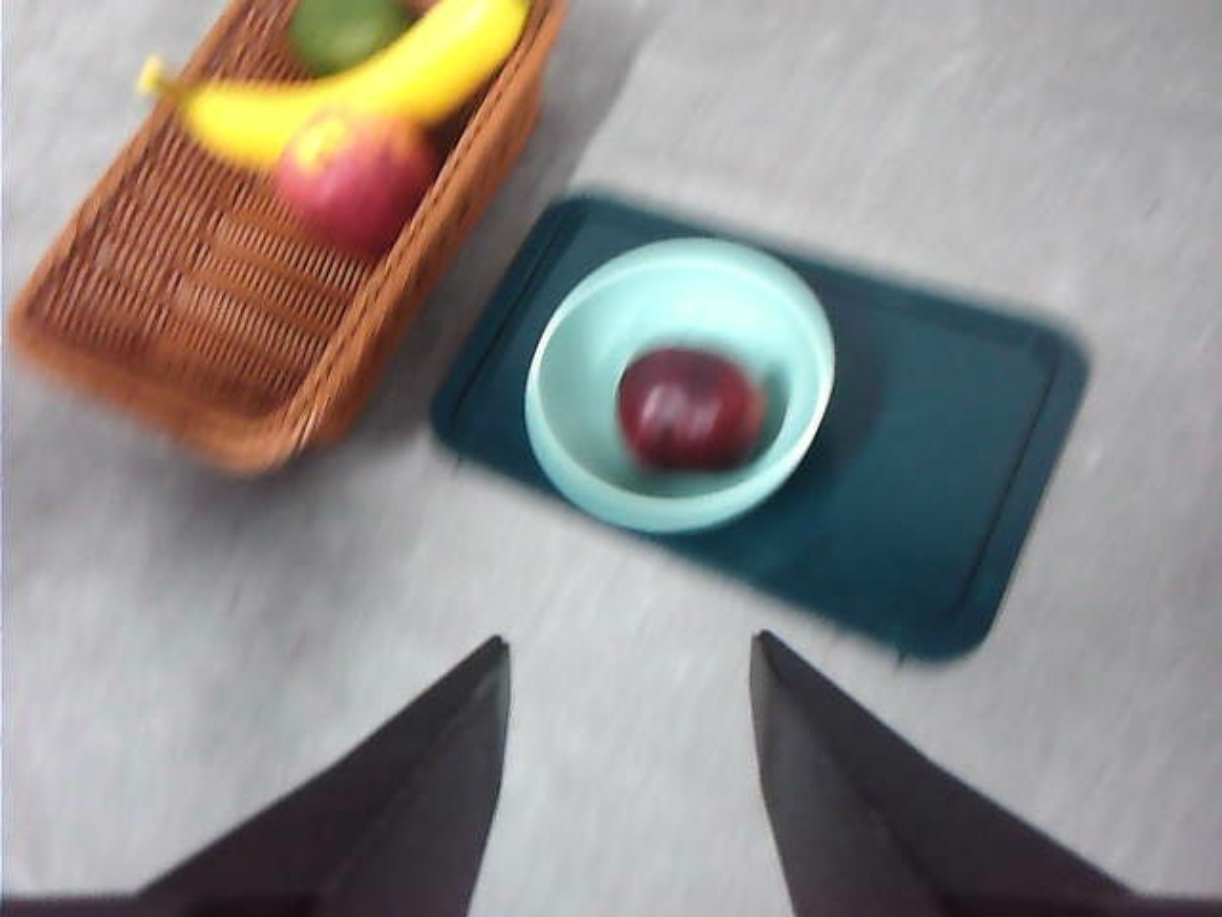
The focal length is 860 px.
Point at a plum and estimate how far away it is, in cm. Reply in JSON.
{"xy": [688, 409], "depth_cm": 33.2}
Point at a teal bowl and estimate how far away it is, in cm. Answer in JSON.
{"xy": [573, 430], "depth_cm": 36.1}
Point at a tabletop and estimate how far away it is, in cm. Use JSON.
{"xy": [230, 631], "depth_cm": 40.2}
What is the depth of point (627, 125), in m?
0.461
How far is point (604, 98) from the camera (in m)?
0.471
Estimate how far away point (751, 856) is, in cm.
32.4
